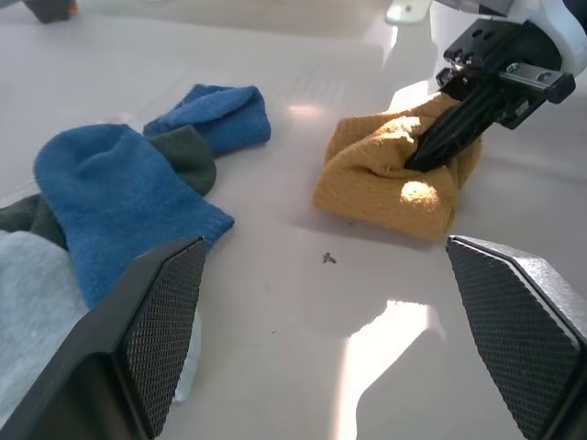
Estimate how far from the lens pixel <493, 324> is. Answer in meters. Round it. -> 0.08 m
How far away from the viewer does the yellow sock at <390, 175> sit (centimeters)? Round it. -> 22 cm
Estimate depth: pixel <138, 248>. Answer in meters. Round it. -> 0.21 m
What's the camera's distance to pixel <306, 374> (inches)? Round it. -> 7 in
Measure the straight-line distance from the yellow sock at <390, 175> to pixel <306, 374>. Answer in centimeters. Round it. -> 12 cm
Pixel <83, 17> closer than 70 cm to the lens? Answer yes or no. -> Yes
